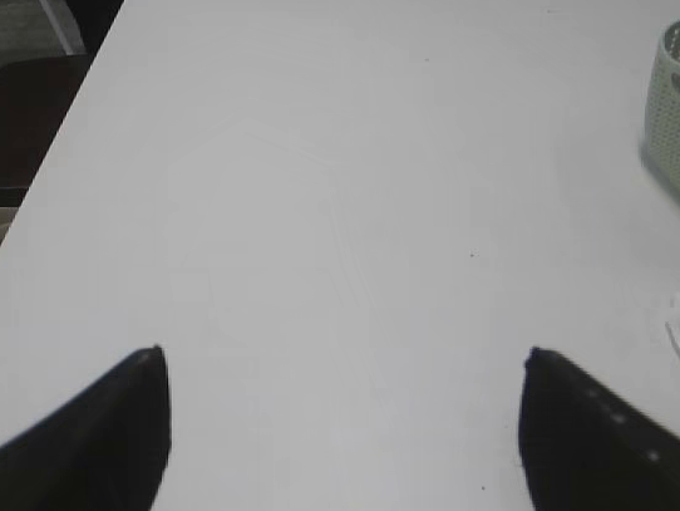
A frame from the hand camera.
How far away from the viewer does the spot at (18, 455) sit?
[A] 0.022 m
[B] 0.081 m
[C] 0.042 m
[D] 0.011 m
[B] 0.081 m
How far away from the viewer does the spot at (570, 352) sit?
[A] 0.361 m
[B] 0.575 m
[A] 0.361 m
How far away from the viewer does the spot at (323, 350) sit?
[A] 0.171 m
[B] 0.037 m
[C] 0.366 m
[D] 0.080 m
[C] 0.366 m
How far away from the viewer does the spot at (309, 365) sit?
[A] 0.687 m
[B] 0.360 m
[B] 0.360 m
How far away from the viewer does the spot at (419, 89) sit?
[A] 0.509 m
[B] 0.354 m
[A] 0.509 m
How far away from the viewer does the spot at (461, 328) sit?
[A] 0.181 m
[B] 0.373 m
[B] 0.373 m
